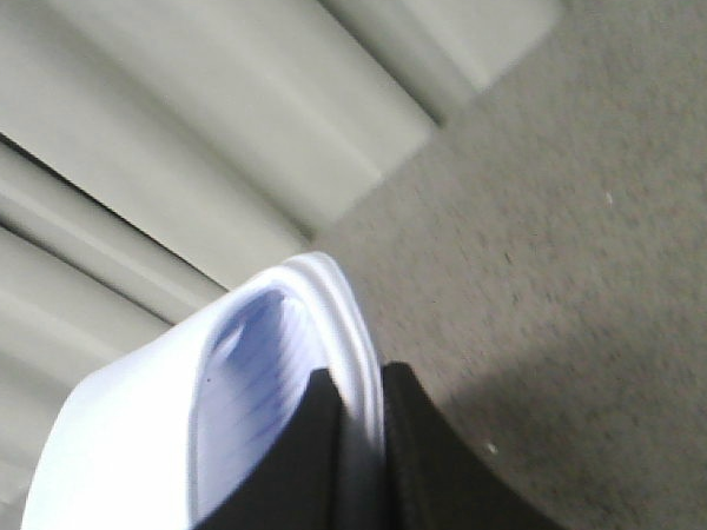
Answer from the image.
Q: What depth would a depth sensor at the camera report for point [61, 296]? No need to be exact.
A: 58 cm
Q: Roughly how far is point [83, 156] from point [61, 296] in the actual scene? No need to be exact.
A: 16 cm
Q: Any idea how far point [394, 230] is from point [220, 233]? No need to be exact.
A: 18 cm
